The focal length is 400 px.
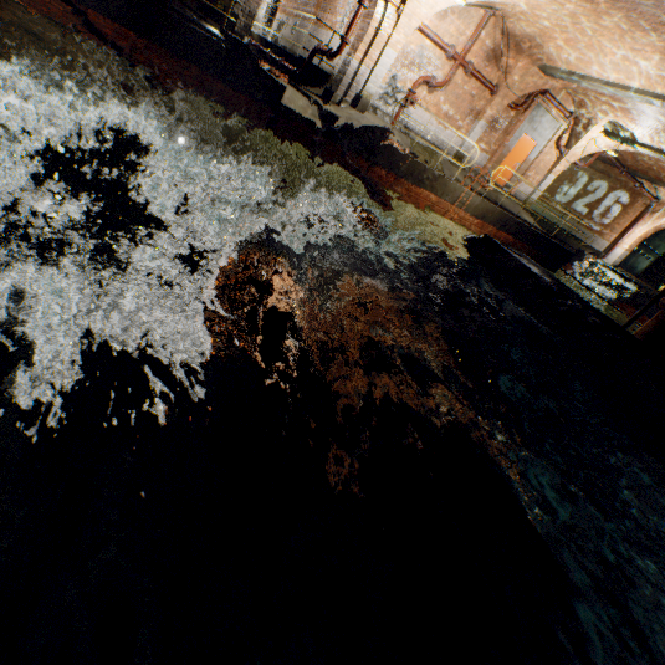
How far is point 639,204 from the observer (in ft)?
77.7

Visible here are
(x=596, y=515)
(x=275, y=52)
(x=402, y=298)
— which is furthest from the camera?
(x=275, y=52)

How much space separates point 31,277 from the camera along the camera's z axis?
25.1 ft

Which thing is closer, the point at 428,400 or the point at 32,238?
the point at 428,400

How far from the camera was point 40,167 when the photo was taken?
894 cm

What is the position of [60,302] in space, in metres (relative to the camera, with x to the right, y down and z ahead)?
(-0.90, -0.10, 1.27)

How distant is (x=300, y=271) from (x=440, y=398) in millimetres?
633

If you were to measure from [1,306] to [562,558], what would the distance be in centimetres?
158

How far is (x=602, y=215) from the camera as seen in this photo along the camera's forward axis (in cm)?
2515

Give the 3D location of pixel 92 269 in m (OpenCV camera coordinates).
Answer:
(-5.41, -1.44, 8.63)

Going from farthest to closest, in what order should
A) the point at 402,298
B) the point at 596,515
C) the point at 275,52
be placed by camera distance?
1. the point at 275,52
2. the point at 402,298
3. the point at 596,515

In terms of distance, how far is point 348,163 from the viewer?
473 inches

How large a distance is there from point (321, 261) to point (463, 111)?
1616cm

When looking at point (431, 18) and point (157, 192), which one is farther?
point (431, 18)

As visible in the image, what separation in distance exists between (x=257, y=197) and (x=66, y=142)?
5.00 m

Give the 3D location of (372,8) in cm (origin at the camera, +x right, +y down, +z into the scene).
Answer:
(119, -983, 1160)

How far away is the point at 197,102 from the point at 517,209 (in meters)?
15.0

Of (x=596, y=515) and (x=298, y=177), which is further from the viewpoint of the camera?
(x=298, y=177)

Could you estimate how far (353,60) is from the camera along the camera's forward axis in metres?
12.2

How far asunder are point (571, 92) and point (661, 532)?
19.4 m

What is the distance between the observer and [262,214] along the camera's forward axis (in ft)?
40.4

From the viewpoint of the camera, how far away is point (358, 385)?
105 centimetres

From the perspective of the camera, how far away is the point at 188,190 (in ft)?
35.3
